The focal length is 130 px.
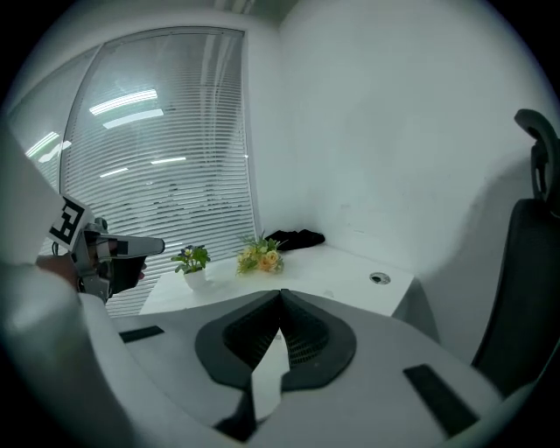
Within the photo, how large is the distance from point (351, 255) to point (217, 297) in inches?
20.92

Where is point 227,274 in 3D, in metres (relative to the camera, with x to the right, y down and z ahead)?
(-0.212, 0.194, 0.476)

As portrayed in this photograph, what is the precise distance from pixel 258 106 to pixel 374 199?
2.439ft

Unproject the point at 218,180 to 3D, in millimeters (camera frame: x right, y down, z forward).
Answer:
(-310, -215, 596)

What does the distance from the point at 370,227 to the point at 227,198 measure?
65.1 cm

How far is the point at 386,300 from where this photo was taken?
0.825 feet

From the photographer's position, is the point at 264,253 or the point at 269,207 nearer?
the point at 264,253

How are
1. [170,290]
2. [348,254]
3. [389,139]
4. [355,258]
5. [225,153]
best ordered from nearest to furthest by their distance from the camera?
[389,139] < [170,290] < [355,258] < [348,254] < [225,153]

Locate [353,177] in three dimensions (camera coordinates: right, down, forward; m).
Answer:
(0.284, -0.186, 0.467)

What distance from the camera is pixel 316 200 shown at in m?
0.684

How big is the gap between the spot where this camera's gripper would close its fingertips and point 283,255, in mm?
508

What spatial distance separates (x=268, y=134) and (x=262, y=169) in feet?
0.682

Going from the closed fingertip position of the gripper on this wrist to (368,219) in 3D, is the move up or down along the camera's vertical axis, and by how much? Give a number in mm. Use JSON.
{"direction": "up", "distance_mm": 73}

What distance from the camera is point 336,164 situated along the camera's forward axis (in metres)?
0.524

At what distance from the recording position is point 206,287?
1.277 feet

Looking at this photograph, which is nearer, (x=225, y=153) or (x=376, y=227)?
(x=376, y=227)

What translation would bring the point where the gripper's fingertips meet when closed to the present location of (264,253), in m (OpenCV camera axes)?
(-0.052, 0.047, 0.343)

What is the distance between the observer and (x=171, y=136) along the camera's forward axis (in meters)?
0.439

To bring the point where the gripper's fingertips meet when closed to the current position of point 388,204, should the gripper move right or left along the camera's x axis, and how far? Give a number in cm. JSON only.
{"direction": "right", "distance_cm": 36.6}

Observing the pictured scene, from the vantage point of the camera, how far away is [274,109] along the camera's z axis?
2.058ft

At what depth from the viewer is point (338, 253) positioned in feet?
1.832

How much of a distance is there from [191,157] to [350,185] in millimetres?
720

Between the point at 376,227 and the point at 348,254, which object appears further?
the point at 348,254

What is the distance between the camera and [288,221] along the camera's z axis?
0.757 metres

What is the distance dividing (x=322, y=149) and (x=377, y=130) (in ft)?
0.888

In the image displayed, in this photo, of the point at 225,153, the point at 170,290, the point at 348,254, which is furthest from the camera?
the point at 225,153

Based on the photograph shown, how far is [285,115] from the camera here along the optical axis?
665 millimetres
